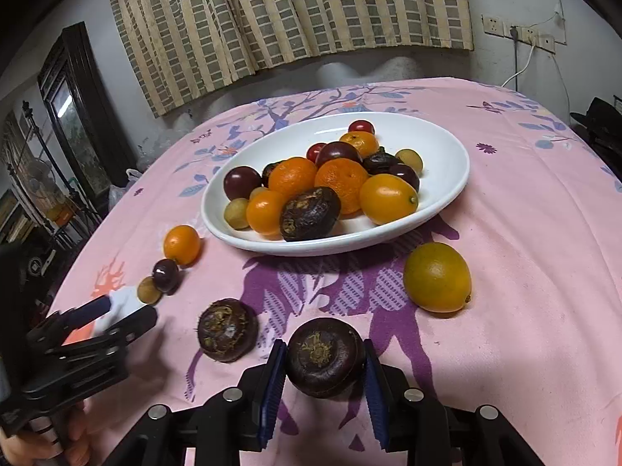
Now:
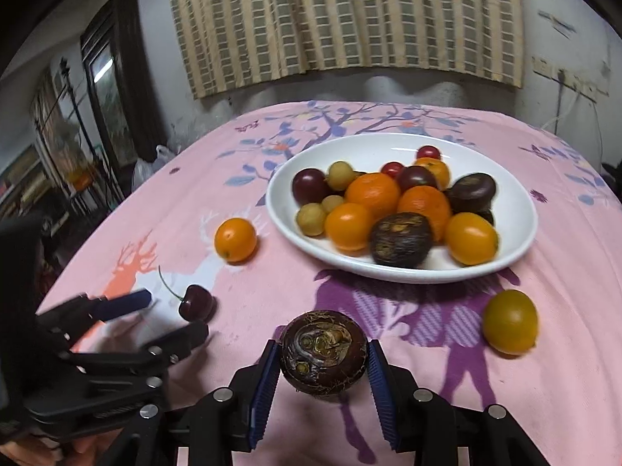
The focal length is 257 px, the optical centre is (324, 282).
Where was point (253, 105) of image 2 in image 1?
[212, 113]
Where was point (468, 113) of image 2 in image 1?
[416, 82]
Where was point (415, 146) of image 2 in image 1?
[348, 124]
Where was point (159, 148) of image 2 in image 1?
[129, 172]
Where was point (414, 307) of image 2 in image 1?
[334, 277]
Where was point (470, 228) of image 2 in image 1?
[381, 189]
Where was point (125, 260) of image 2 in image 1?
[100, 282]
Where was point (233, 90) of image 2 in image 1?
[191, 103]
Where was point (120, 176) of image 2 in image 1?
[98, 205]
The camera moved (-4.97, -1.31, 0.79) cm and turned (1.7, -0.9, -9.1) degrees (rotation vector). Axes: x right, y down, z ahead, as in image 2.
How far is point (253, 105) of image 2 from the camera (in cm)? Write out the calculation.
In image 1: (212, 113)
Lens distortion: too large to triangulate
Depth: about 97.7 cm
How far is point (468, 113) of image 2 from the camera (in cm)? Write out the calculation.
In image 1: (416, 82)
Lens distortion: too large to triangulate
Depth: about 43.1 cm
